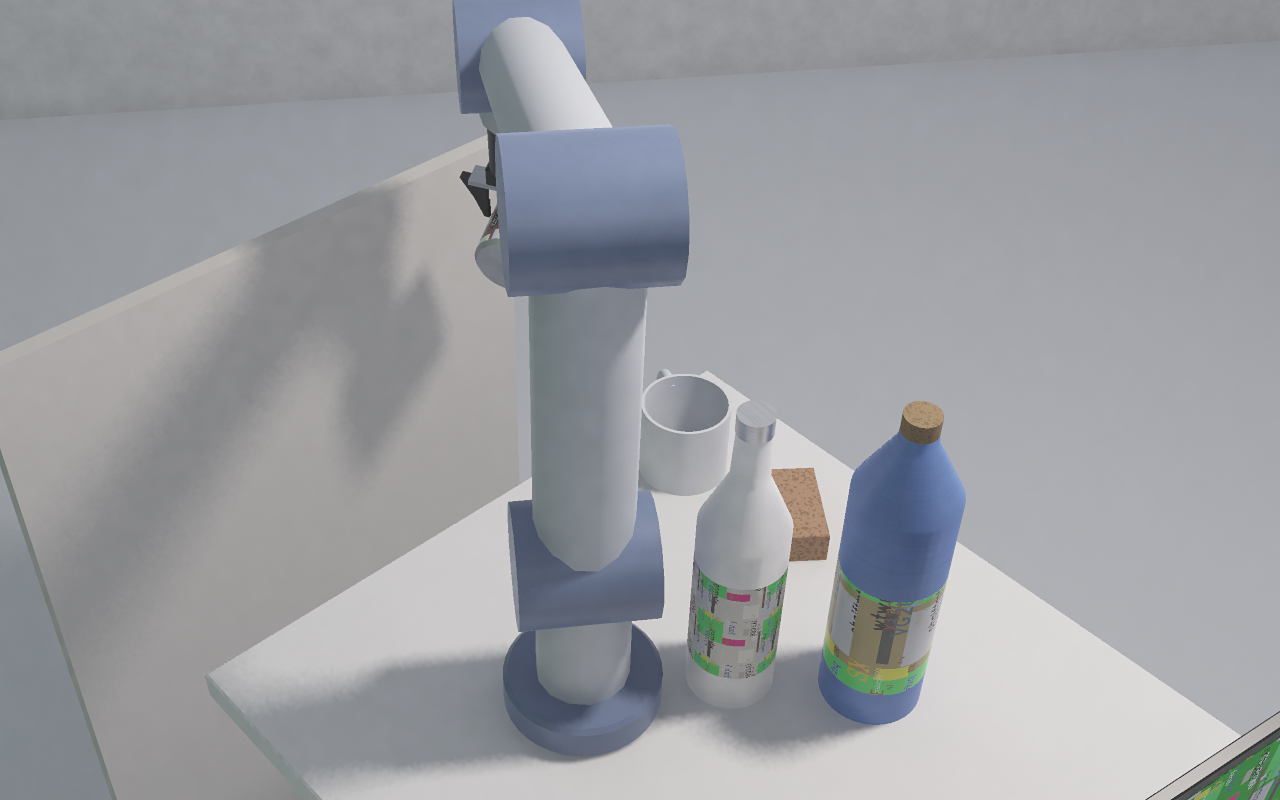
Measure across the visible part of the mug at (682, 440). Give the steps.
Physical size ≈ 12.0 cm
Edges: (678, 495), (689, 374)
Apparent size = √((689 - 678)² + (495 - 374)²) = 121 px
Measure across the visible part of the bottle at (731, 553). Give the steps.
Physical size ≈ 7.4 cm
Edges: (694, 550), (788, 558)
Apparent size = √((788 - 694)² + (558 - 550)²) = 94 px
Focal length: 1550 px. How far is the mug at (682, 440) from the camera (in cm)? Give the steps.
Distance from the camera = focal length · physical size / apparent size = 1550 · 12.0 / 121 = 153.7 cm
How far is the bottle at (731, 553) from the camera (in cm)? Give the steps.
Distance from the camera = focal length · physical size / apparent size = 1550 · 7.4 / 94 = 122.0 cm
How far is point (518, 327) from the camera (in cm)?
298.9
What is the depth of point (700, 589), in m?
1.238
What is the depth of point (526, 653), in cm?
130.4
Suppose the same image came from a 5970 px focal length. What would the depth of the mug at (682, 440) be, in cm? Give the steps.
Distance from the camera = focal length · physical size / apparent size = 5970 · 12.0 / 121 = 592.1 cm
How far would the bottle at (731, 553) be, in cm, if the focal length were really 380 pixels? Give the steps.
Distance from the camera = focal length · physical size / apparent size = 380 · 7.4 / 94 = 29.9 cm
